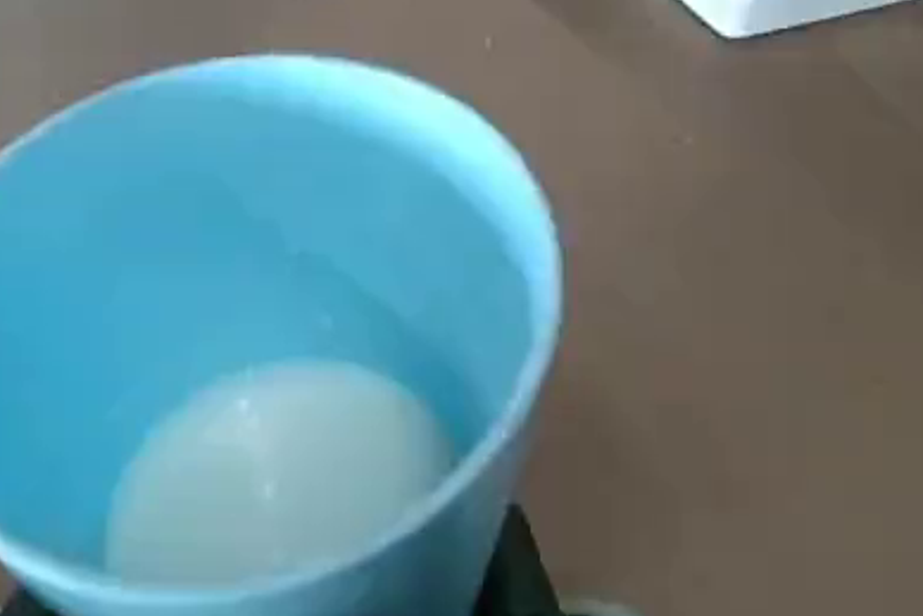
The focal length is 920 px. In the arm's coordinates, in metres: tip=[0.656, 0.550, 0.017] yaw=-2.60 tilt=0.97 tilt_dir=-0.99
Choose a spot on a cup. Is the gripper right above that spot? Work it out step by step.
Cup: pixel (229, 331)
Going straight down, the gripper lands at: (302, 535)
Error right in the image ≈ -0.011 m
Error up in the image ≈ 0.023 m
Image right, in the arm's axes = (cos(yaw), sin(yaw)) = (cos(-2.60), sin(-2.60)) = (-0.857, -0.516)
Image up, in the arm's axes = (-sin(yaw), cos(yaw)) = (0.516, -0.857)
Move = error right * image right + error up * image up = -0.011 * (-0.857, -0.516) + 0.023 * (0.516, -0.857) = (0.021, -0.014) m
New position = tip + move = (0.656, 0.550) + (0.021, -0.014) = (0.677, 0.536) m
Distance to move = sqrt(0.021^2 + (-0.014)^2) = 0.025 m
Lined up (within 0.02 m)? 0.025 >= 0.02, so no
